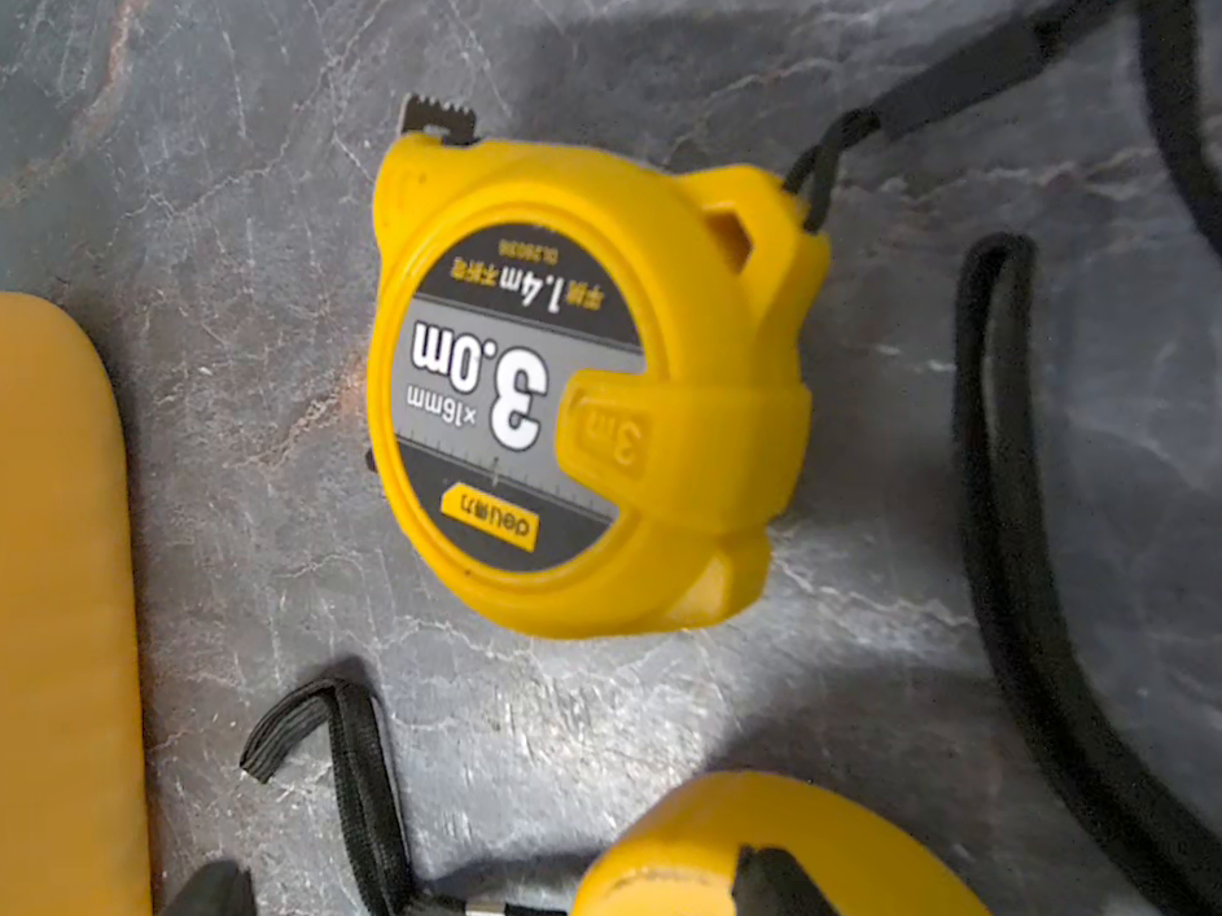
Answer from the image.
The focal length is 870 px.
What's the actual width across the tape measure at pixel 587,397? Around 5.9 cm, I'd say.
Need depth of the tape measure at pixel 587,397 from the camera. Estimated at 10.0 cm.
